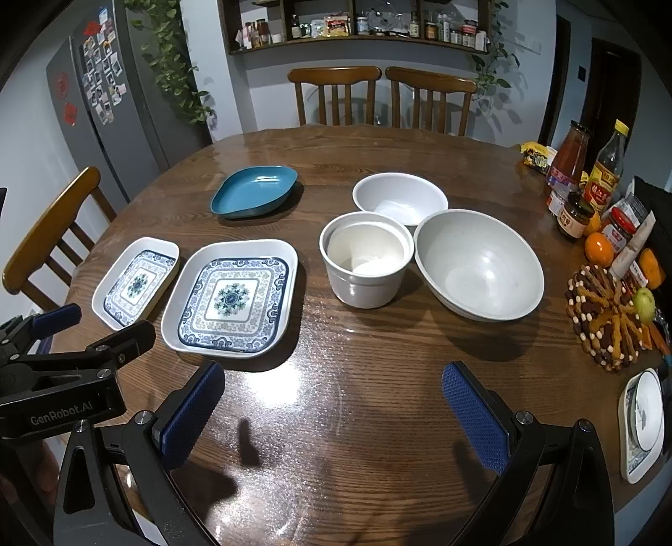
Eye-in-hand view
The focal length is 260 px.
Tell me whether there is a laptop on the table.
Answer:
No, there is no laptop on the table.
How far away from the viewer does the white bowls seen at (479, 264) sit? (Unit: cm)
Answer:
Approx. 24.9 cm.
What's the depth to the point at (242, 354)? (Unit: cm)
Answer:
Approx. 21.2 cm.
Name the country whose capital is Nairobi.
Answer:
Nairobi is the capital of Kenya.
Which is the more distant of the point at (500, 408) and the point at (340, 485)?
Answer:
The point at (340, 485).
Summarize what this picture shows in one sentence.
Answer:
Robot grippers reach over a brown wooden dining table set with white bowls, patterned trays and a blue dish, with bottles, jars and fruit along the right side.
Can you tell how far the point at (413, 149) is from the camera? (Unit: cm)
Answer:
Approx. 45.4 cm.
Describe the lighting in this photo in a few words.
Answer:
Indoor light with glare on the tabletop.
